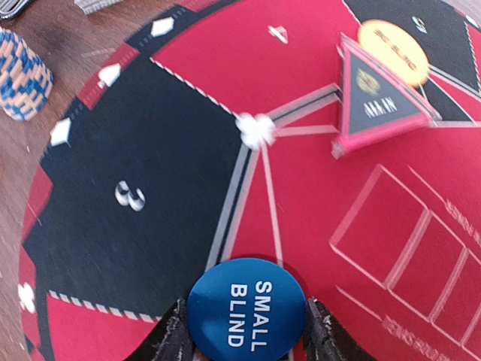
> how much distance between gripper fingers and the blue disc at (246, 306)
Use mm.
Around 5 mm
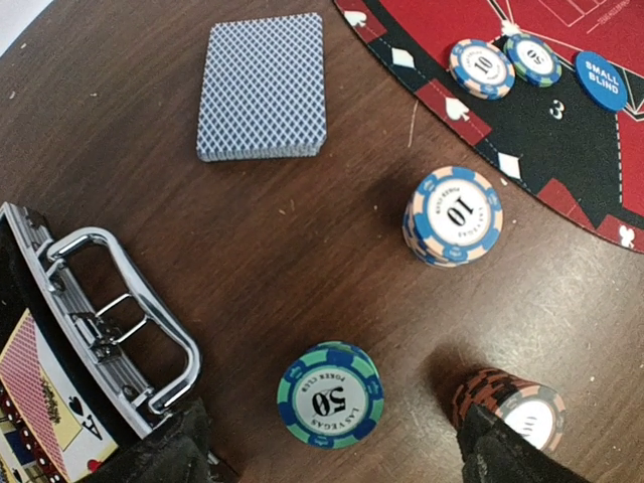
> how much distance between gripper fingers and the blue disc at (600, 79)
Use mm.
Around 260 mm
